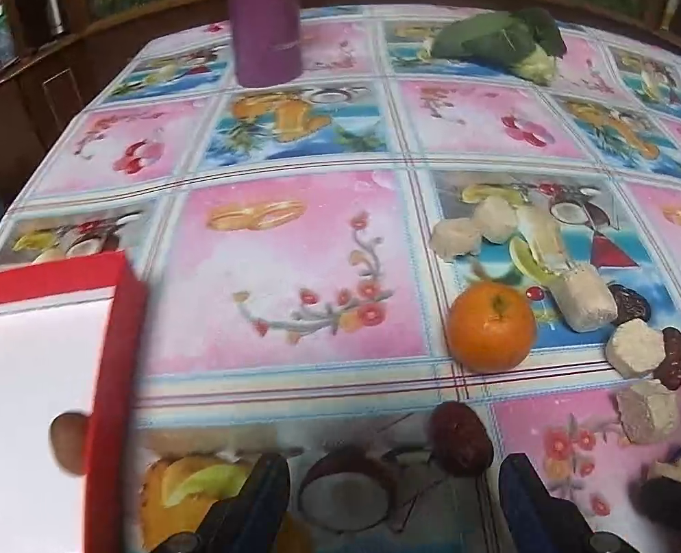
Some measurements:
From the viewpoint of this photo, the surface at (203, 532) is 75 mm away.
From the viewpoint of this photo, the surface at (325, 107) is 317 mm away.
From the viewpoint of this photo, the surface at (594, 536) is 63 mm away.
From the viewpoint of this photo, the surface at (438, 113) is 308 mm away.
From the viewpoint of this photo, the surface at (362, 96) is 330 mm away.
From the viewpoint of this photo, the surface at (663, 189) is 251 mm away.
